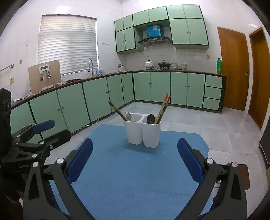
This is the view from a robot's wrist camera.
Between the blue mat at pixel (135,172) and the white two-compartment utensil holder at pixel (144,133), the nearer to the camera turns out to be the blue mat.
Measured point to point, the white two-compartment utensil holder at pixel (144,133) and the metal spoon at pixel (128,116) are 0.10 metres apart.
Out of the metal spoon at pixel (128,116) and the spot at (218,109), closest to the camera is the metal spoon at pixel (128,116).
